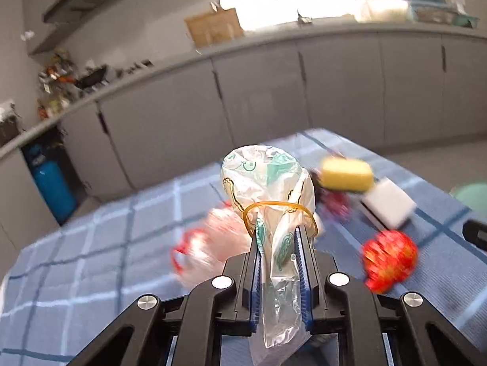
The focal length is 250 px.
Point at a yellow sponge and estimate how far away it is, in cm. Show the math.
Pixel: (341, 173)
Edge pixels: (319, 171), (373, 177)
Size in the image = √((373 - 319)² + (177 - 171)²) = 54 px
Real size ≈ 7.0 cm
Distance from the camera = focal length · real size / size in the image = 250 · 7.0 / 54 = 32.4 cm
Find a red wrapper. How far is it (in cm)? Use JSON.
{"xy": [390, 256], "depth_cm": 21.0}
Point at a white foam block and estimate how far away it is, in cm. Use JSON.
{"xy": [388, 202], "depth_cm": 27.6}
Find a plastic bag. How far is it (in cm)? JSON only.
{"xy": [264, 181], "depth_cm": 14.9}
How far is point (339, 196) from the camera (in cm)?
31.3
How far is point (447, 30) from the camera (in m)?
0.931
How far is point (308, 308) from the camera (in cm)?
6.9
